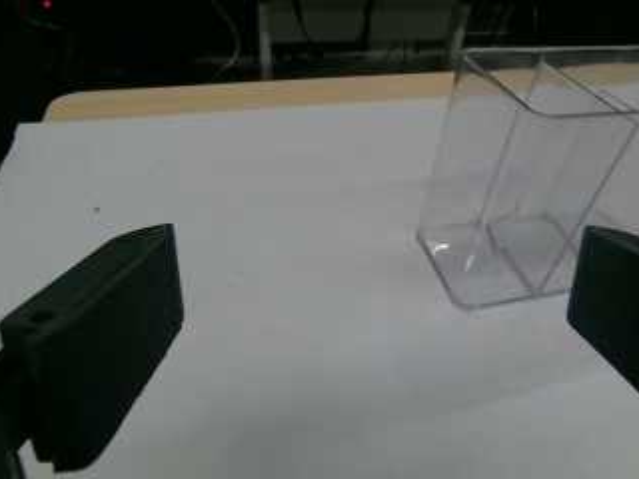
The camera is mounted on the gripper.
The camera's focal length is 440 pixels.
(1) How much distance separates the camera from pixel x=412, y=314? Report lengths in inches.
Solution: 8.3 inches.
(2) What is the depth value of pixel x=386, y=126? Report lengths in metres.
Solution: 0.354 metres.
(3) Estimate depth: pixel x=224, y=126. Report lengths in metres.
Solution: 0.336 metres.
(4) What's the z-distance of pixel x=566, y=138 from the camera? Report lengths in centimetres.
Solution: 19.1 centimetres.
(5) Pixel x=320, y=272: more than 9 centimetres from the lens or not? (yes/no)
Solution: Yes.
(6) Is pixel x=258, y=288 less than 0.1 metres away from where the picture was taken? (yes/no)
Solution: No.
